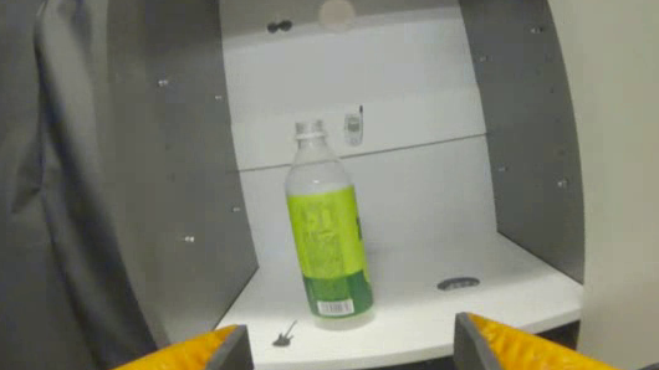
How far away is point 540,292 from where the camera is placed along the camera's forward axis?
0.355 meters

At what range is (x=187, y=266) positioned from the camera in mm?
361

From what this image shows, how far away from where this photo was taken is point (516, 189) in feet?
1.554

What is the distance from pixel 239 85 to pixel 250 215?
22.0 cm

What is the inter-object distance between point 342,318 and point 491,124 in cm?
35.3

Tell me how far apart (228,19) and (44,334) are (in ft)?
3.175

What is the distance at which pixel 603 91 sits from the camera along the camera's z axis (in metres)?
0.226

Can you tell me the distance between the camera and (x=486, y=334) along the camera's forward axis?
13.1 cm

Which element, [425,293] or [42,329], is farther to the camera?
[42,329]

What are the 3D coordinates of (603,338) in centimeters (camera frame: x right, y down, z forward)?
(23.0, 16.6, 26.2)

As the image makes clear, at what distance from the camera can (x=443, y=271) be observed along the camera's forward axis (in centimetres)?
47.4

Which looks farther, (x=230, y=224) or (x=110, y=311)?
(x=110, y=311)

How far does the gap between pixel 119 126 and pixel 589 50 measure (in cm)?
36.0

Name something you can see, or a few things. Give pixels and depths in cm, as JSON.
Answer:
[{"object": "open cabinet", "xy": [169, 77], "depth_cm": 36.7}, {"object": "white shelf", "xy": [419, 318], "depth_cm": 37.2}]

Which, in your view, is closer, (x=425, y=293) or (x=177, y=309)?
(x=177, y=309)

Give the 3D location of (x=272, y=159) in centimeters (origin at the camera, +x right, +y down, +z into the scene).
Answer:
(-8.2, -4.0, 57.0)

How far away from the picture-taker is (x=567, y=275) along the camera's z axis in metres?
0.361

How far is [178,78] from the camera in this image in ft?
1.273
